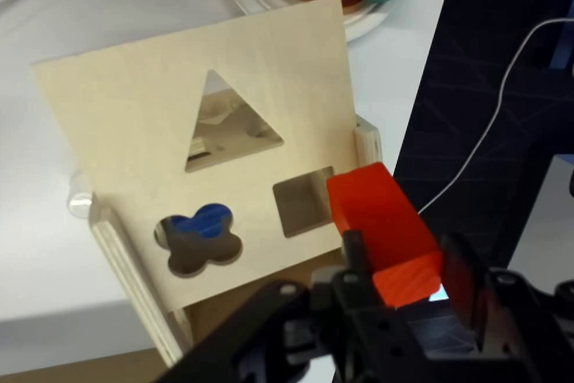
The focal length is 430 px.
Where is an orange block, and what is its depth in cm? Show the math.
Position in the image: (374, 210)
Edge pixels: (347, 173), (426, 296)
Size in pixels = √((426 - 347)² + (296 - 173)²) = 146 px
Physical size ≈ 6.7 cm
Depth = focal length · physical size / size in pixels = 430 · 6.7 / 146 = 19.7 cm
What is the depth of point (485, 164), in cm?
145.6
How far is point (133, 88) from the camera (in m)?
0.172
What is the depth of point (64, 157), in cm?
30.6
